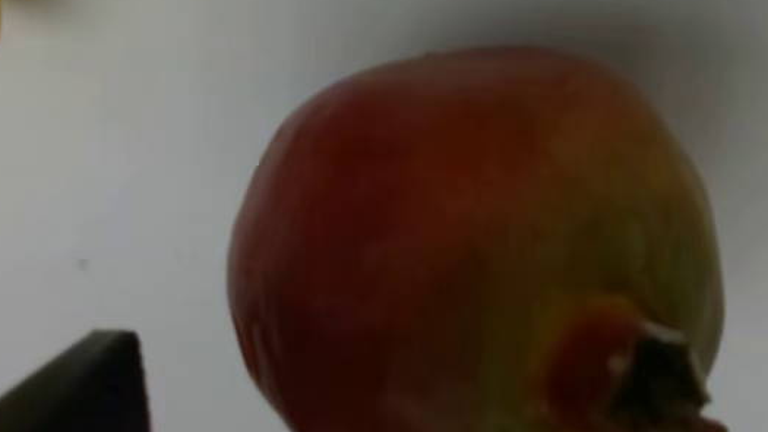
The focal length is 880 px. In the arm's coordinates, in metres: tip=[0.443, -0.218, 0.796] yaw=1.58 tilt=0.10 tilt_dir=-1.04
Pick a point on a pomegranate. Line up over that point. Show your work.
Pomegranate: pixel (476, 259)
Spot straight below the gripper: (477, 374)
Offset right in the picture ≈ 0.000 m
Offset up in the picture ≈ 0.020 m
Picture right, in the arm's axes = (cos(yaw), sin(yaw)) = (cos(1.58), sin(1.58)) = (-0.009, 1.000)
Picture up, in the arm's axes = (-sin(yaw), cos(yaw)) = (-1.000, -0.009)
Move = offset right · picture right + offset up · picture up = 0.000 · (-0.009, 1.000) + 0.020 · (-1.000, -0.009) = (-0.020, 0.000) m
Target = tip + move = (0.443, -0.218) + (-0.020, 0.000) = (0.423, -0.218) m
Distance to move = √((-0.020)² + 0.000²) = 0.02000 m
Lined up to begin with (within 0.02 m)? 0.02000 ≥ 0.02, so no
